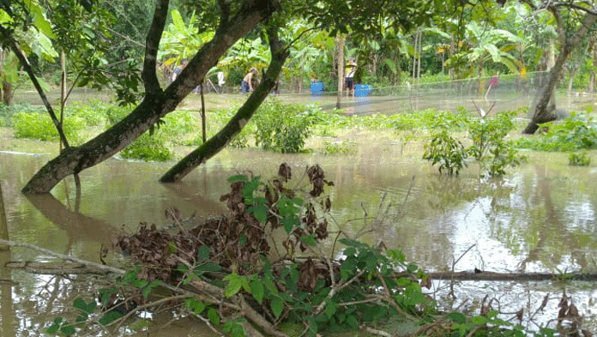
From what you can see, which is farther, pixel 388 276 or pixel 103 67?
pixel 103 67

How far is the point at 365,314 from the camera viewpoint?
13.7 feet

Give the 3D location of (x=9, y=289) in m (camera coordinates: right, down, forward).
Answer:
(-1.99, 0.83, 4.87)

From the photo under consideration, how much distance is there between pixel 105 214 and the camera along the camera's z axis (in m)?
7.45

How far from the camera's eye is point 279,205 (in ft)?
13.5

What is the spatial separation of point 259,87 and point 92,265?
4847mm

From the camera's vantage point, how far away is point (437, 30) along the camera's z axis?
1623 centimetres

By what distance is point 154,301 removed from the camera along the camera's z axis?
14.4 ft

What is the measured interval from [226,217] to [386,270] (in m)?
1.19

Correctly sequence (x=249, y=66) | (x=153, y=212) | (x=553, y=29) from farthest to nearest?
1. (x=553, y=29)
2. (x=249, y=66)
3. (x=153, y=212)

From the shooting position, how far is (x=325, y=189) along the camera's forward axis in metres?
8.84

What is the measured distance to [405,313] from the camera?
4000mm

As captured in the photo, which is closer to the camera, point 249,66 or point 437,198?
point 437,198

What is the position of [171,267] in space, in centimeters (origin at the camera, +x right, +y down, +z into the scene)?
(-78, 61, 434)

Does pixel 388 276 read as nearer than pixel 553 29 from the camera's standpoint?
Yes

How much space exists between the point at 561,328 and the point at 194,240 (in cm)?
235

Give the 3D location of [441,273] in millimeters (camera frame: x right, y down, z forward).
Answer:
(1040, 762, 5148)

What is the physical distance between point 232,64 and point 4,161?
8.82 m

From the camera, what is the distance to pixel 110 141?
7.73 meters

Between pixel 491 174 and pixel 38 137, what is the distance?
27.3ft

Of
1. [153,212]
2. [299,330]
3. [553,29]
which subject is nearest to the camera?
[299,330]

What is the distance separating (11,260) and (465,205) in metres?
4.85

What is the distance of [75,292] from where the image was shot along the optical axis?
4766 millimetres
